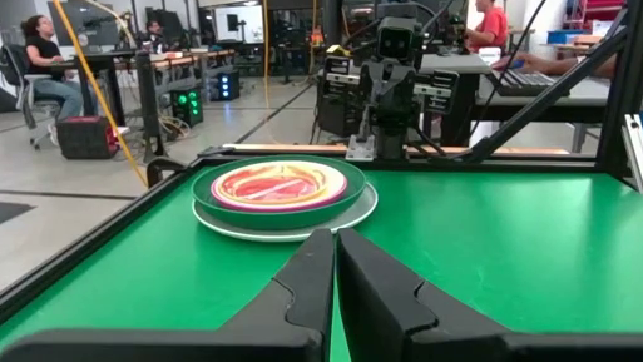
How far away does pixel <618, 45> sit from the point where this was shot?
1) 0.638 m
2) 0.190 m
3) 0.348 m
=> 1) 0.638 m
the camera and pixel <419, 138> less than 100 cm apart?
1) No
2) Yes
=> 2) Yes
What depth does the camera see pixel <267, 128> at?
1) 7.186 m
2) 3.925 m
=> 2) 3.925 m
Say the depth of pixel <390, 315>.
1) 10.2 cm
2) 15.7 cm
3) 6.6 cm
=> 3) 6.6 cm
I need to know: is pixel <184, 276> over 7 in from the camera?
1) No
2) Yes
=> 2) Yes
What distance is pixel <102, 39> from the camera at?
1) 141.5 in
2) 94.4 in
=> 1) 141.5 in
